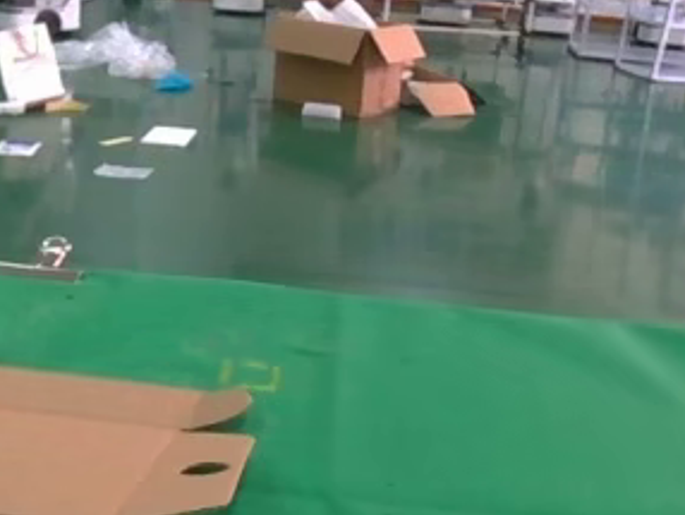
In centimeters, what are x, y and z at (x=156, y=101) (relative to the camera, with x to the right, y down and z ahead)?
(-84.8, -70.7, 427.1)

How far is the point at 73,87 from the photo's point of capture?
4347mm

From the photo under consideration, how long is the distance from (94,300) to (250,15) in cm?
577.8

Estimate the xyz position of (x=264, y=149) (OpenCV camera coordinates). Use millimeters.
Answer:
(-317, -431, 3794)

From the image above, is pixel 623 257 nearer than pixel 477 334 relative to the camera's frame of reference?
No

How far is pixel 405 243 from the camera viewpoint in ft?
10.067

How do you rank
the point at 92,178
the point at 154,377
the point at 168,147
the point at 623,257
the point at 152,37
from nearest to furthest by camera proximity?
1. the point at 154,377
2. the point at 623,257
3. the point at 92,178
4. the point at 168,147
5. the point at 152,37

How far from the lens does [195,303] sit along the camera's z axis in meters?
0.724

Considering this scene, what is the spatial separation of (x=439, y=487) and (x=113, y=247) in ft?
7.909

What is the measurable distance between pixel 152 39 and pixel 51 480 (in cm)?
529.4

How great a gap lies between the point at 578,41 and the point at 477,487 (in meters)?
5.709

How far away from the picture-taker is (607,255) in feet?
10.292

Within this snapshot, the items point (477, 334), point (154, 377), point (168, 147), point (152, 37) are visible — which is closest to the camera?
point (154, 377)

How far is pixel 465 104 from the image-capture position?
460.2 centimetres

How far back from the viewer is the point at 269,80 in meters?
4.813

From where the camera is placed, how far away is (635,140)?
4.310 m

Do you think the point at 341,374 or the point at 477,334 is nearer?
the point at 341,374

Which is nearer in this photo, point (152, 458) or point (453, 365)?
point (152, 458)

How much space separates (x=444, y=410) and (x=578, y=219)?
9.644 feet

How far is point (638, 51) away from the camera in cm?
570.8

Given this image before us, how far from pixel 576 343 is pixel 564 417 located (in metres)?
0.113

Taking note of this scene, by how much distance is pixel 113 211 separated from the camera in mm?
3077

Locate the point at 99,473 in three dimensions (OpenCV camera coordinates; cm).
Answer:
(-12.0, 10.7, 45.5)
